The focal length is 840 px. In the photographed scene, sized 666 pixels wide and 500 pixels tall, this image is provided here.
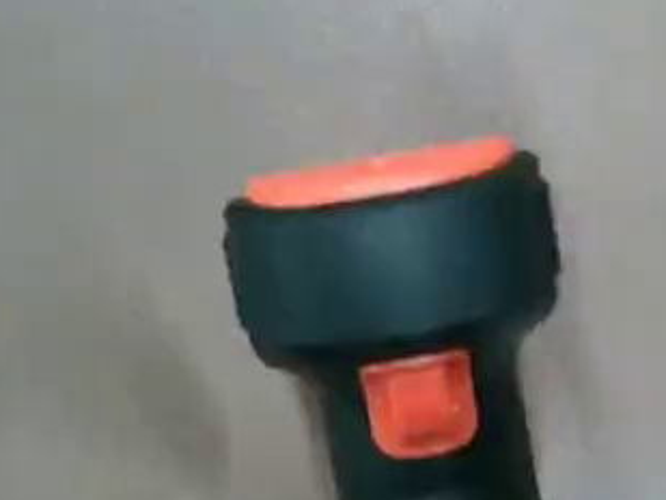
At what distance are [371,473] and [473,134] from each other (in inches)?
3.09

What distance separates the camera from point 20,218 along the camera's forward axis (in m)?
0.179

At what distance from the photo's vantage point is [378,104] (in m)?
0.172

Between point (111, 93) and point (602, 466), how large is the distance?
0.127 meters

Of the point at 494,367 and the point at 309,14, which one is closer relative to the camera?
the point at 494,367

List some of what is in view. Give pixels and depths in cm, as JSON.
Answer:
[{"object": "flashlight", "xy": [412, 408], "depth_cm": 11.4}]

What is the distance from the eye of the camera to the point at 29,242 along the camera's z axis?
0.180 meters

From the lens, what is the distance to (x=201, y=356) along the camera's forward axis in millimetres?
179

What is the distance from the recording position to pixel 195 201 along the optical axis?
0.177 metres

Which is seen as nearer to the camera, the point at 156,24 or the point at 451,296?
the point at 451,296

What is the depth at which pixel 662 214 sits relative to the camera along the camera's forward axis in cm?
16.9

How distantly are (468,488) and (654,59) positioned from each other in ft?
0.327

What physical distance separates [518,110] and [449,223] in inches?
2.69

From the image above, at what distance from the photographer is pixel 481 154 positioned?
114mm

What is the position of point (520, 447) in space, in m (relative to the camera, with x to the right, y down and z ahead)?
(0.028, 0.030, 0.123)

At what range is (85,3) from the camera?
17.5 cm

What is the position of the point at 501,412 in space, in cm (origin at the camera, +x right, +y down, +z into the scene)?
(2.5, 2.4, 12.0)
